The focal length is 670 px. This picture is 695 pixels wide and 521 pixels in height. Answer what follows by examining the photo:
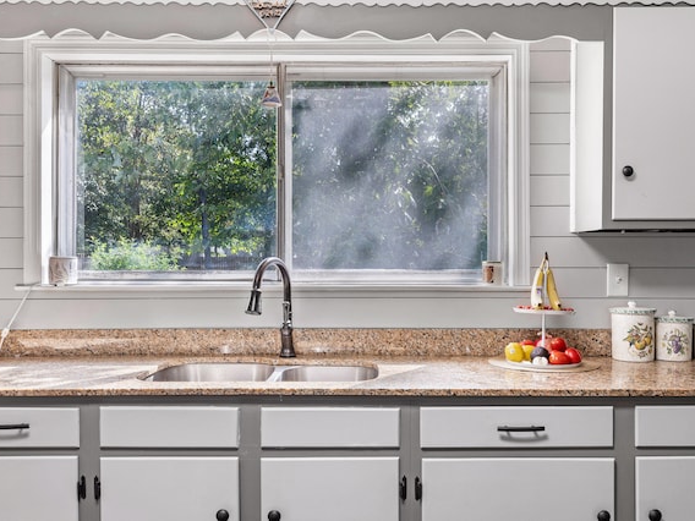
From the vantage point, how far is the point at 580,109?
232 cm

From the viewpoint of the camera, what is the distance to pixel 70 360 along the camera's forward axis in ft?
7.53

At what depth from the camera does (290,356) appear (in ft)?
7.64

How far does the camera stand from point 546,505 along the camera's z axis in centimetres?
181

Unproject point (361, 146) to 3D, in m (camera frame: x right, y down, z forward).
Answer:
(0.05, -0.43, 2.53)

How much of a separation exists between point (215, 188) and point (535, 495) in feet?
5.05

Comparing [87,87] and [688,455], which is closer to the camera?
[688,455]

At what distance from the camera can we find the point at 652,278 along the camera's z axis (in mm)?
2412

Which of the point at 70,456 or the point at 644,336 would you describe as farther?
the point at 644,336

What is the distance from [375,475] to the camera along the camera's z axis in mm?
1812

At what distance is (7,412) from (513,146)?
6.00ft

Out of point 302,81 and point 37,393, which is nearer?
point 37,393

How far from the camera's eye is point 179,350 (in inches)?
94.1

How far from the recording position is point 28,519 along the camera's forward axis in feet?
6.00

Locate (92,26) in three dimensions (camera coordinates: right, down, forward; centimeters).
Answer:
(-79, -73, 210)

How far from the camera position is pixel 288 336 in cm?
232

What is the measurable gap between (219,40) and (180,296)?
929 millimetres

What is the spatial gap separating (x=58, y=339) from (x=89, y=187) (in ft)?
1.90

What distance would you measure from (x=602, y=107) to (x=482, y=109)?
512mm

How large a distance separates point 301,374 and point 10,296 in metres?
1.08

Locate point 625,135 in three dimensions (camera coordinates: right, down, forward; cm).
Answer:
(87, -39, 209)
